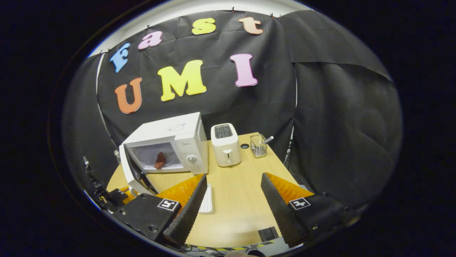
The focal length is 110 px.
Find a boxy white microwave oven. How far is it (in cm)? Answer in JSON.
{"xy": [170, 137], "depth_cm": 41.6}
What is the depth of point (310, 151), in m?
0.772
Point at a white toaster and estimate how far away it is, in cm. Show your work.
Pixel: (223, 135)
Endpoints: (213, 147), (238, 142)
Apparent size = sqrt((238 - 213)^2 + (147 - 142)^2) = 25 px
Physical size ≈ 11.7 cm
Distance = focal length * physical size / apparent size = 110 * 11.7 / 25 = 51.5 cm
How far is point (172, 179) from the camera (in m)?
0.488
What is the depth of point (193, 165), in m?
0.475
